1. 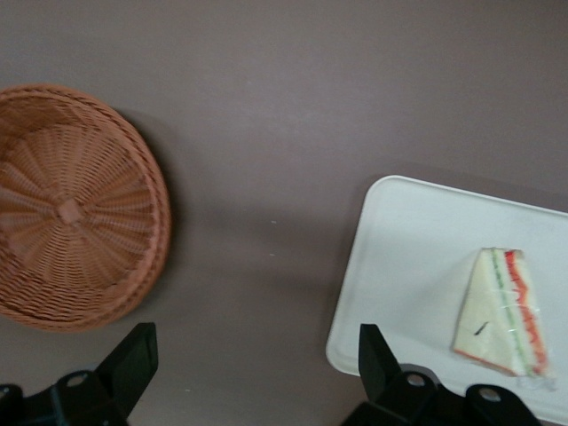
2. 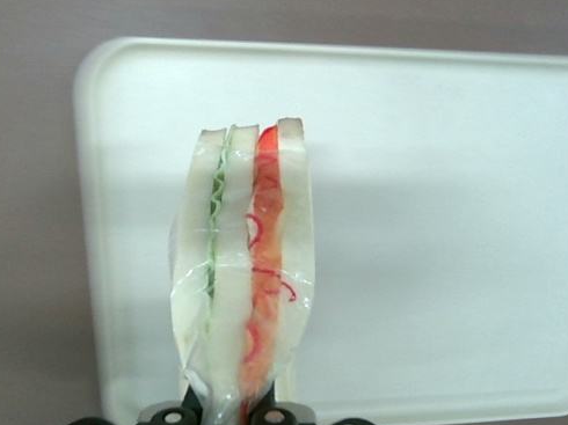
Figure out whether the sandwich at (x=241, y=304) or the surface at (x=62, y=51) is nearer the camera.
The sandwich at (x=241, y=304)

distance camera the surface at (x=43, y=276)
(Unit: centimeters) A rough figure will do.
28 centimeters

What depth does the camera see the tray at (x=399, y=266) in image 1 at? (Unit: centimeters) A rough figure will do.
43 centimeters

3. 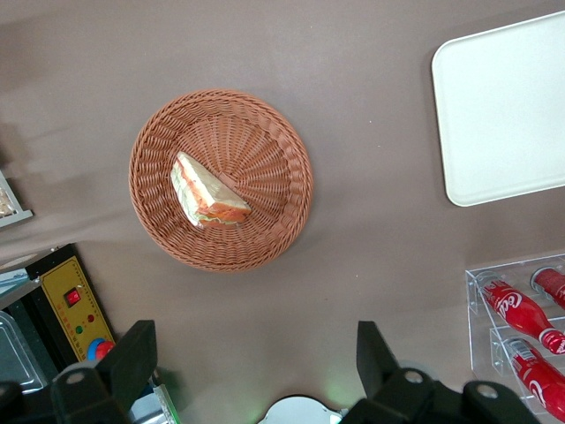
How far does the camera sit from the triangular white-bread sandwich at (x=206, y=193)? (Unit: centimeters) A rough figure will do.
48 centimeters

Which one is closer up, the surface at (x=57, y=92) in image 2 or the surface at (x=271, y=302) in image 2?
The surface at (x=271, y=302) in image 2

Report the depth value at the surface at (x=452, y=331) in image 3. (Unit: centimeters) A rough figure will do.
66 centimeters

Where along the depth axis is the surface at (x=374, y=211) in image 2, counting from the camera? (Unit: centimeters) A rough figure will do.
31 centimeters

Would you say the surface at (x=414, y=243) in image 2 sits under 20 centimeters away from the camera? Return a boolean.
False

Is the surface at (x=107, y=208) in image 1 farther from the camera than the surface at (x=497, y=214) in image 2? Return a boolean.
True

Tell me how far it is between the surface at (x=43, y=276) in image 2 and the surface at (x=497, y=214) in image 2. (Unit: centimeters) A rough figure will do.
31 centimeters

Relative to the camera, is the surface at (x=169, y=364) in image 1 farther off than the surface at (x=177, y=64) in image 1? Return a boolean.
True

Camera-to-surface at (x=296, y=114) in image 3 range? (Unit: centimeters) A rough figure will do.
56 centimeters

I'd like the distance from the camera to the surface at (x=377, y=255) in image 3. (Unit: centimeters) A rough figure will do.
62 centimeters

